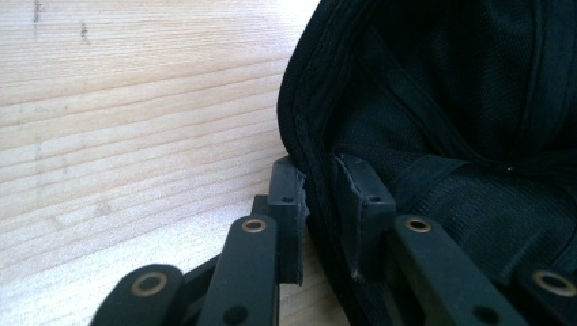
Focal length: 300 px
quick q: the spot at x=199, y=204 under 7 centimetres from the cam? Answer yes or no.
no
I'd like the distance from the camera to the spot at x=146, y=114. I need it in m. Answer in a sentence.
The estimated depth of the spot at x=146, y=114 from the camera is 0.138 metres.
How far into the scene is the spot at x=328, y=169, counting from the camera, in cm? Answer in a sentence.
Looking through the camera, the spot at x=328, y=169 is about 10.7 centimetres away.
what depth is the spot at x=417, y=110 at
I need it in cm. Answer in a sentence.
The spot at x=417, y=110 is at a depth of 13.5 centimetres.
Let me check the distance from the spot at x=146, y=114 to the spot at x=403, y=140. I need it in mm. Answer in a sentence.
The 3D distance between the spot at x=146, y=114 and the spot at x=403, y=140 comes to 119 millimetres.
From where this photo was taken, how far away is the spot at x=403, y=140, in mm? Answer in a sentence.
Relative to the camera, the spot at x=403, y=140 sits at a depth of 131 millimetres.
